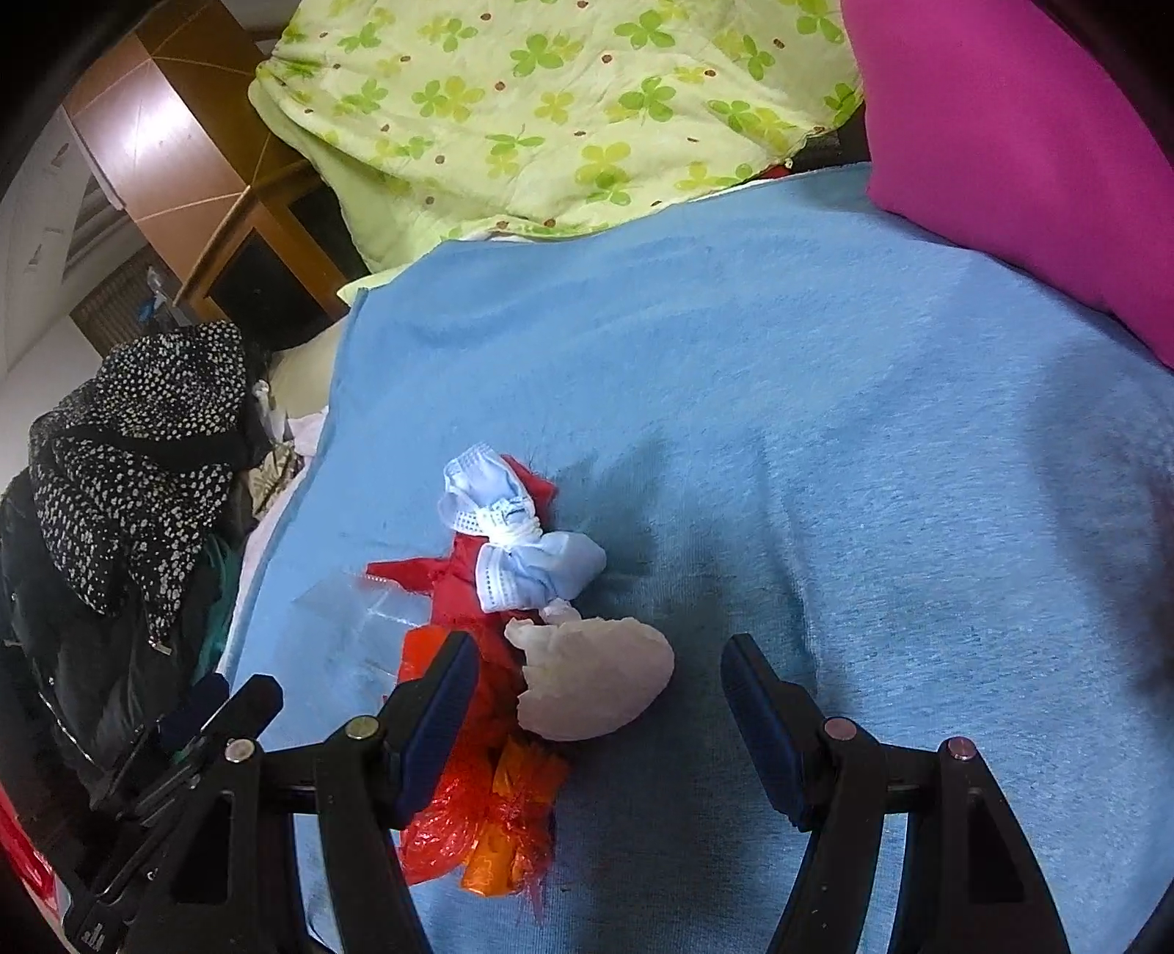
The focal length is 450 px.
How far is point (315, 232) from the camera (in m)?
0.688
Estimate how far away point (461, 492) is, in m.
0.191
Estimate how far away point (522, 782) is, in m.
0.139
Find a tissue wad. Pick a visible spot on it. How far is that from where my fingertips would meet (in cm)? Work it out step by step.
Where the fingertips would meet: pixel (597, 642), depth ≈ 12.9 cm
Tissue wad: pixel (593, 674), depth ≈ 13.6 cm
Ahead = object depth - fingertip depth = 13.6 - 12.9 = 0.7 cm
Right of the fingertips ≈ -0.1 cm
Down from the fingertips ≈ 1.3 cm
Total distance = √(ahead² + right² + down²) = √(0.7² + (-0.1)² + 1.3²) = 1.5 cm
